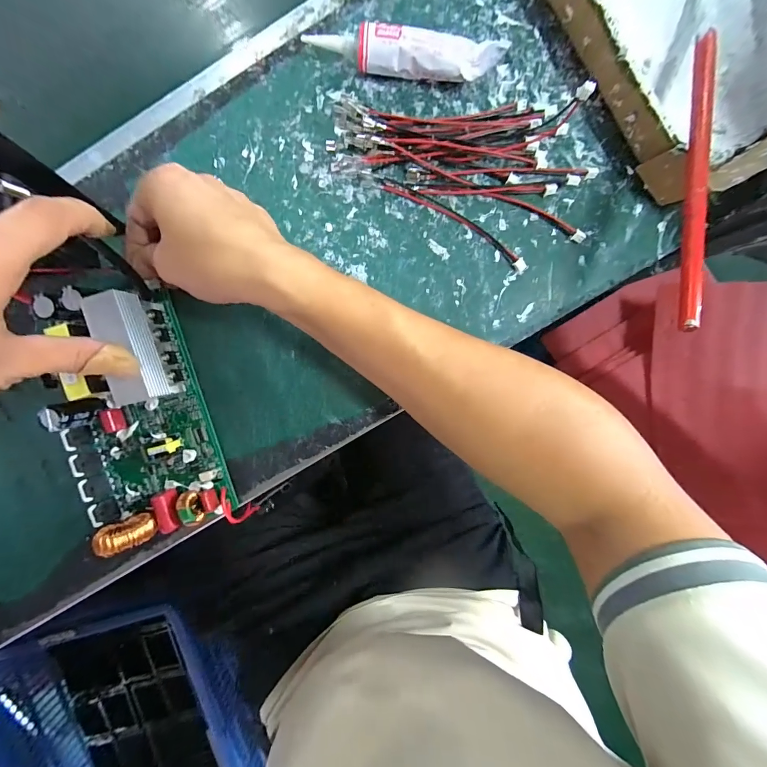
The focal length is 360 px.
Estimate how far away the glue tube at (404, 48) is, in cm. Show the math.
Endpoints: (300, 38), (496, 64)
True size ≈ 13.5 cm
Size in the image = √((496 − 300)² + (64 − 38)²) = 198 px
Depth = focal length × true size / size in the image = 360 × 13.5 / 198 = 24.5 cm
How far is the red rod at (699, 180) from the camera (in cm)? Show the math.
Endpoints: (706, 32), (687, 331)
True size ≈ 17.7 cm
Size in the image = √((706 − 687)² + (331 − 32)²) = 300 px
Depth = focal length × true size / size in the image = 360 × 17.7 / 300 = 21.2 cm
